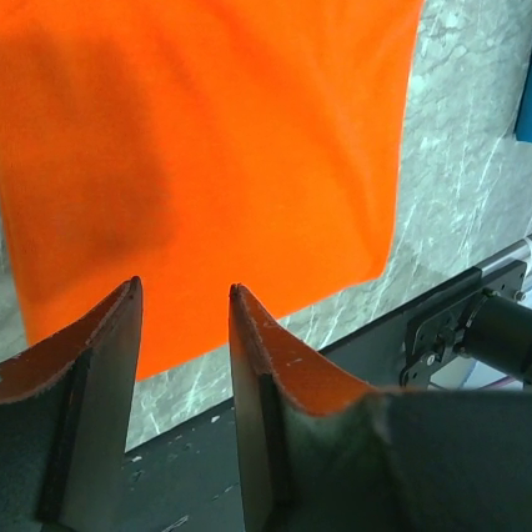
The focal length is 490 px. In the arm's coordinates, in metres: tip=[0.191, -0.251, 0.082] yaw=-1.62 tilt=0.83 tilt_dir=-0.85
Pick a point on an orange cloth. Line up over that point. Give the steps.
Orange cloth: at (194, 91)
Going straight down, the gripper lands at: (97, 239)
Offset right in the picture ≈ 0.045 m
Offset up in the picture ≈ 0.055 m
Picture right, in the arm's axes = (cos(yaw), sin(yaw)) = (cos(-1.62), sin(-1.62)) = (-0.049, -0.999)
Picture up, in the arm's axes = (-sin(yaw), cos(yaw)) = (0.999, -0.049)
Move = offset right * picture right + offset up * picture up = 0.045 * (-0.049, -0.999) + 0.055 * (0.999, -0.049) = (0.053, -0.048) m
New position = tip + move = (0.191, -0.251) + (0.053, -0.048) = (0.244, -0.299) m
Length of the move = sqrt(0.053^2 + (-0.048)^2) = 0.072 m
Lined up before moving (within 0.02 m)? 0.072 >= 0.02, so no
